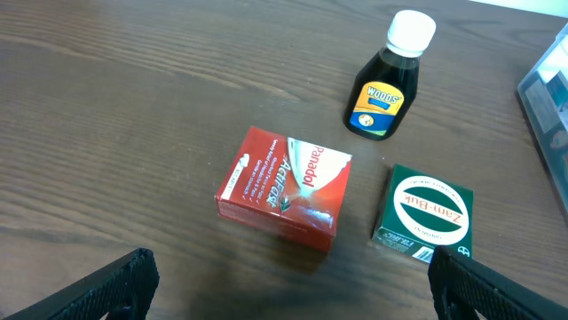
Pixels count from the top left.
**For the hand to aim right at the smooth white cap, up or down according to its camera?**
up

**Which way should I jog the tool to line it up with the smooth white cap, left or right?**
right

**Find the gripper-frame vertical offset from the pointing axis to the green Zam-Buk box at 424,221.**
down 5.8 centimetres

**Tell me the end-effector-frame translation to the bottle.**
right 8.1 centimetres, up 1.7 centimetres and forward 16.8 centimetres

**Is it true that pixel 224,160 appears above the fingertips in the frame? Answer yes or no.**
yes

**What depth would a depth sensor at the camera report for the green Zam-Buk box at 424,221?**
~20.7 centimetres

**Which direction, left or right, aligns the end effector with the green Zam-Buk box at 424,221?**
right

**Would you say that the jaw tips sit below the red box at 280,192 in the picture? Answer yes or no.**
yes

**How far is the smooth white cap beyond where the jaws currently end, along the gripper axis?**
~15.3 centimetres

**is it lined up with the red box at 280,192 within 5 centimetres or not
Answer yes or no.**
yes

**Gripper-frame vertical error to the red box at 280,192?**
down 3.8 centimetres

